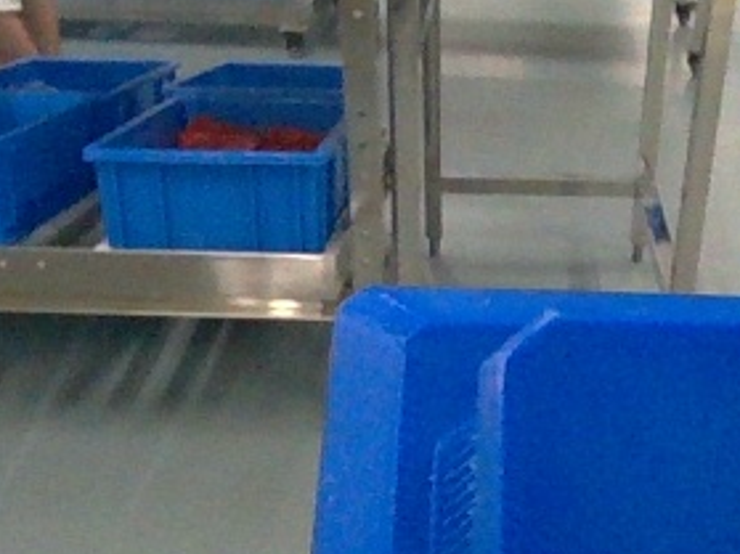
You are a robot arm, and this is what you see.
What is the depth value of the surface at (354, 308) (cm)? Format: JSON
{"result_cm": 7.8}
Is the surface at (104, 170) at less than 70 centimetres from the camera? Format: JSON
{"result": false}
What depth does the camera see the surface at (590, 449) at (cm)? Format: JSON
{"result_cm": 6.6}
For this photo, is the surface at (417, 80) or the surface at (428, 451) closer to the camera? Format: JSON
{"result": "surface at (428, 451)"}
